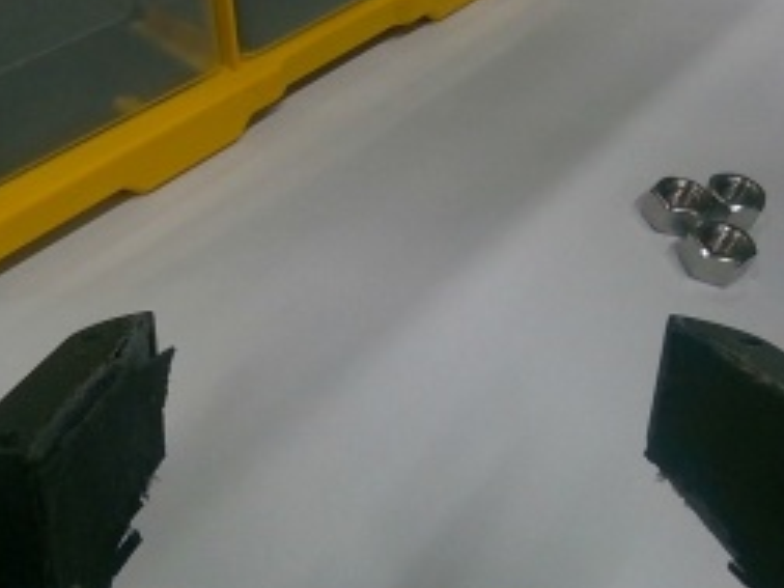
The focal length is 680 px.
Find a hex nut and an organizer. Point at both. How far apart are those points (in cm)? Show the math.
Hex nut: at (717, 250), depth ≈ 24.1 cm
Organizer: at (7, 76), depth ≈ 21.2 cm
Gap in the image plane ≈ 24.5 cm
Depth gap = 24.1 - 21.2 = 2.9 cm
Straight-line distance = sqrt(gap in the image plane^2 + depth gap^2) = sqrt(24.5^2 + 2.9^2) = 24.7 cm
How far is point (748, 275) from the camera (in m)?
0.24
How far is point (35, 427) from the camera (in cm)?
6.2
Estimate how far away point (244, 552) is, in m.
0.18
